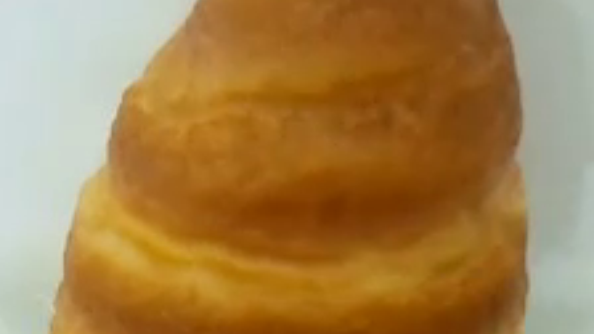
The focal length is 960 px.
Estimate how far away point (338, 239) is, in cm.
10.1
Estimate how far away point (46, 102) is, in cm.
13.4
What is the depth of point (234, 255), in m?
0.10
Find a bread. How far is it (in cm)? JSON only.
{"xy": [295, 237], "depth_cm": 10.1}
